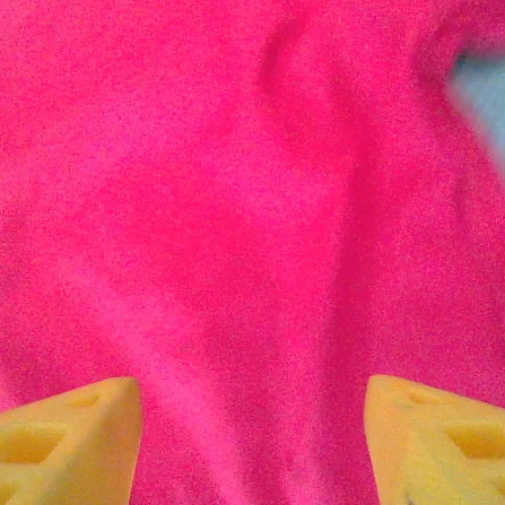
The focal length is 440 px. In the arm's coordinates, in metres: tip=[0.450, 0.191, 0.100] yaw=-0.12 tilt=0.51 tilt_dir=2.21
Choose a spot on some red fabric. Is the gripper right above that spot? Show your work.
Red fabric: pixel (209, 182)
Where the gripper would land: (326, 307)
Error right in the image ≈ -0.046 m
Error up in the image ≈ 0.047 m
Image right, in the arm's axes = (cos(yaw), sin(yaw)) = (cos(-0.12), sin(-0.12)) = (0.993, -0.120)
Image up, in the arm's axes = (-sin(yaw), cos(yaw)) = (0.120, 0.993)
Move = error right × image right + error up × image up = -0.046 × (0.993, -0.120) + 0.047 × (0.120, 0.993) = (-0.040, 0.052) m
Goal = tip + move = (0.450, 0.191) + (-0.040, 0.052) = (0.410, 0.243) m
Length of the move = √((-0.040)² + 0.052²) = 0.066 m
Lined up (within 0.02 m)? 0.066 ≥ 0.02, so no
